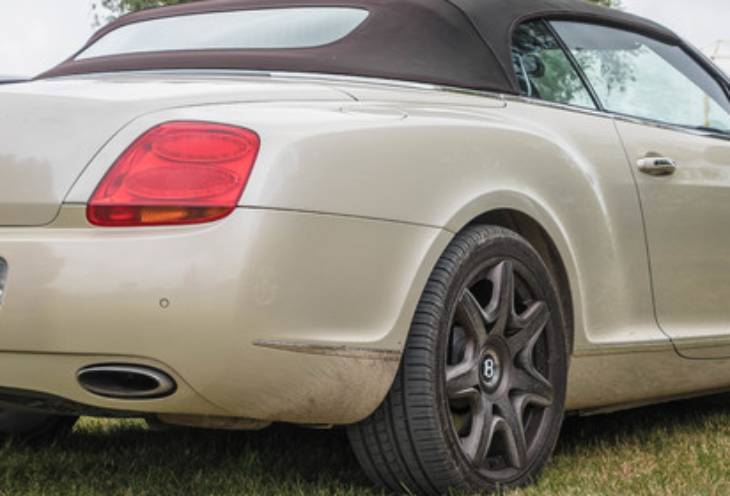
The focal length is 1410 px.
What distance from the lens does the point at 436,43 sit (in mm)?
4113

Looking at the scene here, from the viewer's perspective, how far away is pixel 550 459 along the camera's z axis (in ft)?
14.2

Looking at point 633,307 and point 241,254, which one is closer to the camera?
point 241,254

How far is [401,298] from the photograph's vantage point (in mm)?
3367

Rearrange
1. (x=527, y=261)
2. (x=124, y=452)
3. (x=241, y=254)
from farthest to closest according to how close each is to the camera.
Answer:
(x=124, y=452)
(x=527, y=261)
(x=241, y=254)

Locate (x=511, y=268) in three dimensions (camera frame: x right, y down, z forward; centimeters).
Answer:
(39, 5, 374)

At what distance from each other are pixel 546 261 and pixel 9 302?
5.19 feet

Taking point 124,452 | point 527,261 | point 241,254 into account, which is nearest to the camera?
point 241,254

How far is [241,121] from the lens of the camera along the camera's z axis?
3.20 metres

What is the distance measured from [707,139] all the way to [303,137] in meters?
2.08

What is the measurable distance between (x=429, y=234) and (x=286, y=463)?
110 centimetres

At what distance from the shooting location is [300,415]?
10.8 feet

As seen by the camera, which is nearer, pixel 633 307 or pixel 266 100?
pixel 266 100

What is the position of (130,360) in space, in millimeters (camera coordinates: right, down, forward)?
(-520, 249, 3117)

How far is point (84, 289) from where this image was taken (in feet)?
10.1

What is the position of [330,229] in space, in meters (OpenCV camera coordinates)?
(-0.08, -0.04, 3.20)

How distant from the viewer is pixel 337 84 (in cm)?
375

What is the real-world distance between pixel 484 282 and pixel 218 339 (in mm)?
938

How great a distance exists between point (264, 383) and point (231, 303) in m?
0.23

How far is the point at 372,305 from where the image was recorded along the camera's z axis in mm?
3302

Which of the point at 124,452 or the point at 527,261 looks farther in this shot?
the point at 124,452

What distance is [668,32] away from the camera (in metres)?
5.16

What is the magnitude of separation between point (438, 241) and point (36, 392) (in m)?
1.03
